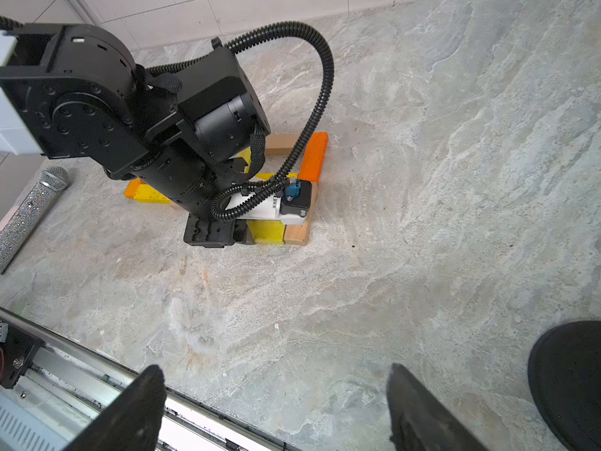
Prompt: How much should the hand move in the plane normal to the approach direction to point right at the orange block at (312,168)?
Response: 5.8cm to the right / 3.7cm down

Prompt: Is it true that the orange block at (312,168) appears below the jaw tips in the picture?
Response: no

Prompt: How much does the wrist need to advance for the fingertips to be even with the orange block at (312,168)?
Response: 34.0cm

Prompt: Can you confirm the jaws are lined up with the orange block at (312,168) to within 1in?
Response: no

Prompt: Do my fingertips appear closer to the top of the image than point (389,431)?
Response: yes

